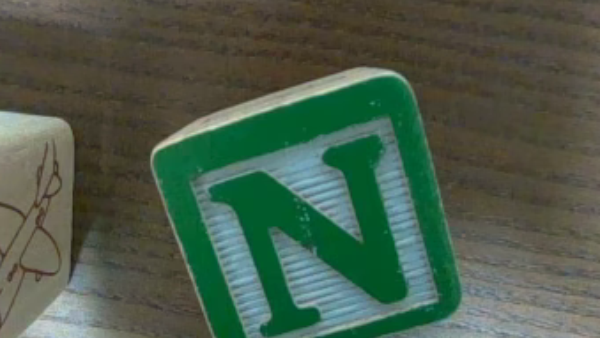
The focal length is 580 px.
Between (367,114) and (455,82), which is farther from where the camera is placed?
(455,82)

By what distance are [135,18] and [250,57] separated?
1.9cm

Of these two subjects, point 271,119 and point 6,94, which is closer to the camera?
point 271,119

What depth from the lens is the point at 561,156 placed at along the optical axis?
9.5 cm

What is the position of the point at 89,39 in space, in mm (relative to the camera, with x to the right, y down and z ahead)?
(-33, -20, 91)

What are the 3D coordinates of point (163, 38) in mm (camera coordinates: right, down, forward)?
(-21, -20, 91)

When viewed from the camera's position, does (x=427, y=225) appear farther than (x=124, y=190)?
No

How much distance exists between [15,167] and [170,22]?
3.3 centimetres

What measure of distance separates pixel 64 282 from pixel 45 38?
0.132 feet

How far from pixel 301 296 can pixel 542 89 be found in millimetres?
54

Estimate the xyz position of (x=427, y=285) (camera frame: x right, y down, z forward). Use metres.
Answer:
(0.015, 0.014, 0.066)

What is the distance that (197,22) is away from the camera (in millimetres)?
91

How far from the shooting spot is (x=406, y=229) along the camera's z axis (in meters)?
0.07

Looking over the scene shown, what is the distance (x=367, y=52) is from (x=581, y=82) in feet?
0.11

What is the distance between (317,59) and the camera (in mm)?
92

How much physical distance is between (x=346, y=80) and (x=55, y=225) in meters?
0.05

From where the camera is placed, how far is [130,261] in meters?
0.10

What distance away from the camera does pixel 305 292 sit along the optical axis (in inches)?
2.61

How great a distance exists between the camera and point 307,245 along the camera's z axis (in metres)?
0.07

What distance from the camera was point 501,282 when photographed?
98 mm

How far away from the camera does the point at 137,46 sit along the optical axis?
0.300 ft
